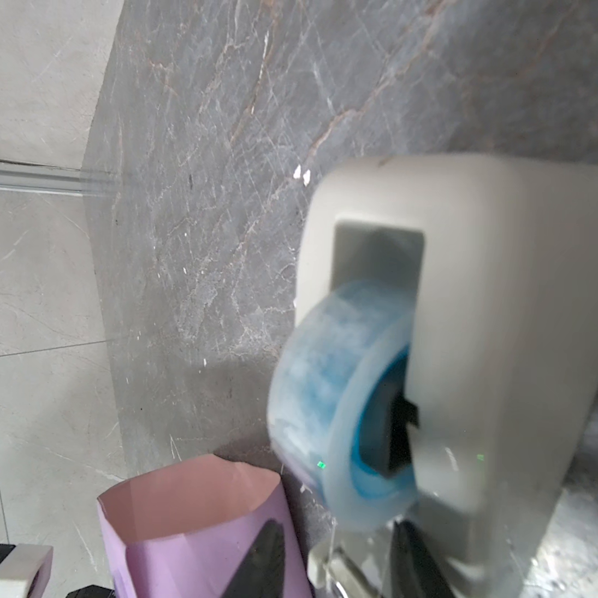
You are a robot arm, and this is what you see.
(1) What's the actual width across the blue tape roll near (331, 369)?
Solution: A gripper closing on the blue tape roll near (331, 369) needs an opening of about 0.024 m.
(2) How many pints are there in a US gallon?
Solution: There are eight pints in a US gallon.
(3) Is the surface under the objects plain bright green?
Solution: No, the surface is grey with a marble-like pattern of pale and brownish veins.
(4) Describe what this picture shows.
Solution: A pale dispenser holding a roll of clear bluish tape lies on a grey marbled surface, with a purple paper-like holder and dark gripper fingers near the bottom edge.
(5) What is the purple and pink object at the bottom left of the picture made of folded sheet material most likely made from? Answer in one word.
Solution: Paper
